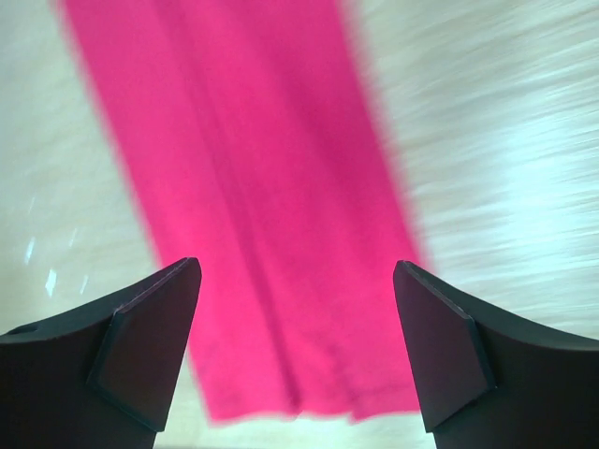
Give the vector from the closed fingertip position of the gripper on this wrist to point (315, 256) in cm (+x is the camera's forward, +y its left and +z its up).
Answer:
(15.5, -1.5, -0.9)

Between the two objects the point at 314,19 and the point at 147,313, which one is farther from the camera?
the point at 314,19

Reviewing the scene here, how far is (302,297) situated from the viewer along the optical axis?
1.035ft

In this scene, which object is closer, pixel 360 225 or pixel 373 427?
pixel 360 225

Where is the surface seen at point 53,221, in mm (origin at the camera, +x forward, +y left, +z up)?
(385, 262, 3)

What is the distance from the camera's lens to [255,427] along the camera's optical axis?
37.3 centimetres

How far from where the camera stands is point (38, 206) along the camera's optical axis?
0.386m

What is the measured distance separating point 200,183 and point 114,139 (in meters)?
0.098

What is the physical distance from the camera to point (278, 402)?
1.163ft

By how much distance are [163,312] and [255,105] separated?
21.1 centimetres

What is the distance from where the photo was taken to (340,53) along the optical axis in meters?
0.260

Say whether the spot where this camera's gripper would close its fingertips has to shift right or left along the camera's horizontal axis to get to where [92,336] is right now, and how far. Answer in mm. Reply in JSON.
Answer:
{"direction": "left", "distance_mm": 40}

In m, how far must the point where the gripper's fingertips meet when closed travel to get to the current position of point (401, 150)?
0.159

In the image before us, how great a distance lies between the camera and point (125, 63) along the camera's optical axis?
0.310 meters

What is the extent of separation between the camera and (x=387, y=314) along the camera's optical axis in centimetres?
29.6

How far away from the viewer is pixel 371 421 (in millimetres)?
332

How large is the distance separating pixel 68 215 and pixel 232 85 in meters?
0.231

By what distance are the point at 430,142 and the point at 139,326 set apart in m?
0.230

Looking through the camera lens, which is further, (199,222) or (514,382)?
(199,222)

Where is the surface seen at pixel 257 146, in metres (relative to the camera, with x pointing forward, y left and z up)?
(0.293, 0.034, 0.062)

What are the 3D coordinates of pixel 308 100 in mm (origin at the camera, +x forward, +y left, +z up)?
(272, -6, 92)

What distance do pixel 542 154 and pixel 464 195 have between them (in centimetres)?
5.5

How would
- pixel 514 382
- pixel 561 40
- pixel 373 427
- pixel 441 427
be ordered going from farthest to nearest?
pixel 373 427 → pixel 561 40 → pixel 441 427 → pixel 514 382

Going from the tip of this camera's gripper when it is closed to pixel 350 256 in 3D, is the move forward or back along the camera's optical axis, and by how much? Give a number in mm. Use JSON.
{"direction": "forward", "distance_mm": 146}

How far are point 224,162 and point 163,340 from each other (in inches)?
8.44

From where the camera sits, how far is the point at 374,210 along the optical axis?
281mm

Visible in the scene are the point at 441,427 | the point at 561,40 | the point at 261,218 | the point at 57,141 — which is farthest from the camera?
the point at 57,141
